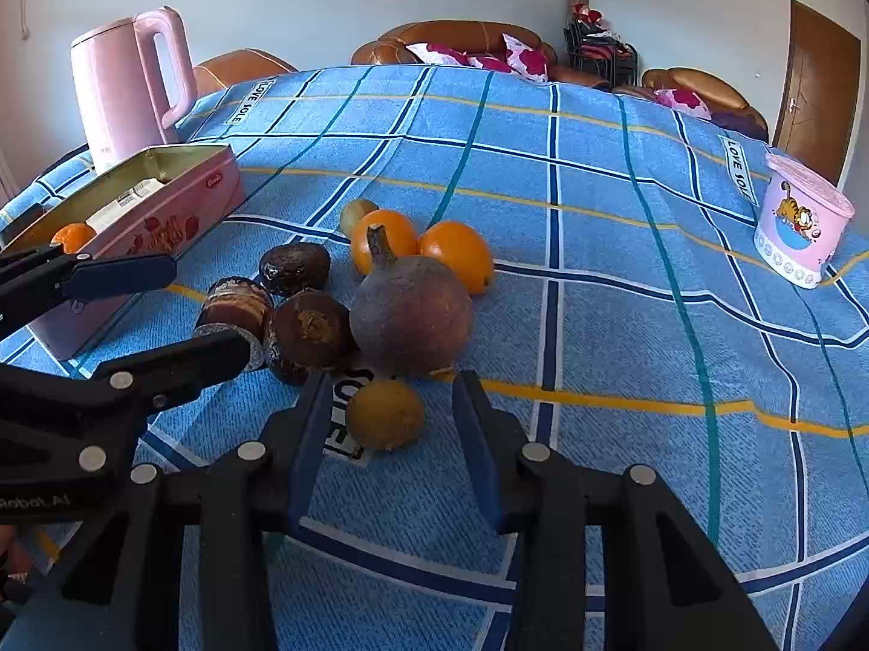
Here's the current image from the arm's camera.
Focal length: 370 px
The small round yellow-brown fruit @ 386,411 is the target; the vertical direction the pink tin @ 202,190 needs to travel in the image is down.
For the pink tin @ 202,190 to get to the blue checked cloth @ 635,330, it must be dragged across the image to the right.
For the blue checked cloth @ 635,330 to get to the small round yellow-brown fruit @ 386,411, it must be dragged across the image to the left.
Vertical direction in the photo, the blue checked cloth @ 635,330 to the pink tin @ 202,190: up.
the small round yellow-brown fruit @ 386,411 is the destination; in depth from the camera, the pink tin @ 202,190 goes closer
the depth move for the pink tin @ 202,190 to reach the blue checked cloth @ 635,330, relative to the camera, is closer
